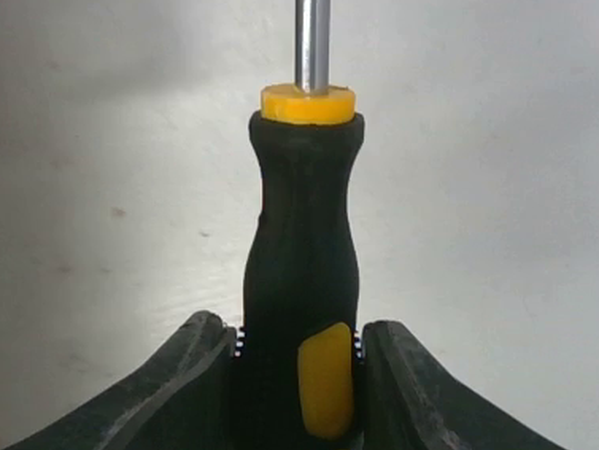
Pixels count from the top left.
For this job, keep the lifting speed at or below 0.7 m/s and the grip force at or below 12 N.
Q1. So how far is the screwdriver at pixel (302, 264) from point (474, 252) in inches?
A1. Straight-line distance, the screwdriver at pixel (302, 264) to point (474, 252): 9.5 in.

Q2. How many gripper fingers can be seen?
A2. Two

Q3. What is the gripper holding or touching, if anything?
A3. A screwdriver handle

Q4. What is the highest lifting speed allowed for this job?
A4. The highest lifting speed allowed is 0.7 m/s.

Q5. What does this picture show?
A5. A gripper's two dark fingers are on either side of the black and yellow handle of a screwdriver, above a pale, lightly marked surface.

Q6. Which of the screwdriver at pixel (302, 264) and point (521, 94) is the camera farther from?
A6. Of the screwdriver at pixel (302, 264) and point (521, 94), the one sitting further away is point (521, 94).

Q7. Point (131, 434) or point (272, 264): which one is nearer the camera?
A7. The nearer to the camera, of point (131, 434) and point (272, 264), is point (131, 434).

